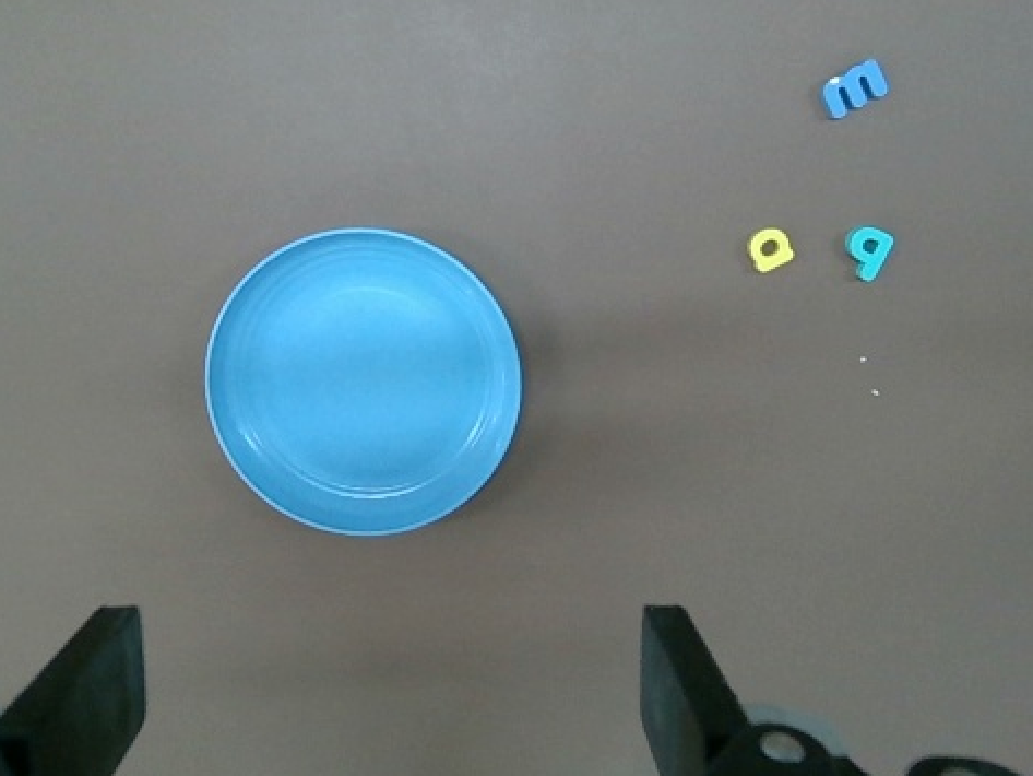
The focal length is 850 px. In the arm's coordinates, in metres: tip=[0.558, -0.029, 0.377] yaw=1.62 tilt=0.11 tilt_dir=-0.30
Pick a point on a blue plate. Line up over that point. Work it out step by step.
Blue plate: at (363, 383)
Going straight down, the gripper lands at: (453, 293)
Offset right in the picture ≈ -0.059 m
Offset up in the picture ≈ -0.059 m
Picture right, in the arm's axes = (cos(yaw), sin(yaw)) = (cos(1.62), sin(1.62)) = (-0.049, 0.999)
Picture up, in the arm's axes = (-sin(yaw), cos(yaw)) = (-0.999, -0.049)
Move = offset right × picture right + offset up × picture up = -0.059 × (-0.049, 0.999) + (-0.059) × (-0.999, -0.049) = (0.062, -0.056) m
New position = tip + move = (0.558, -0.029) + (0.062, -0.056) = (0.620, -0.085) m
Distance to move = √(0.062² + (-0.056)²) = 0.084 m
Lined up already (within 0.02 m)? 0.084 ≥ 0.02, so no
